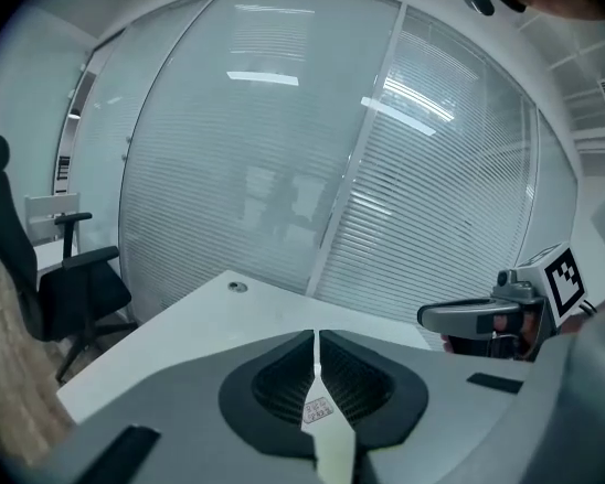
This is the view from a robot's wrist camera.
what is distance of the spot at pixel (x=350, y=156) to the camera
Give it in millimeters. ~515 mm
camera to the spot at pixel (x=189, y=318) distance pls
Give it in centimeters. ~33.3 cm
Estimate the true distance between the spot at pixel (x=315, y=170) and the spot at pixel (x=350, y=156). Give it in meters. ~0.130 m
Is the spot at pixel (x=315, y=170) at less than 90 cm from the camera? yes
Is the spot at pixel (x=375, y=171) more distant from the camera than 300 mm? yes
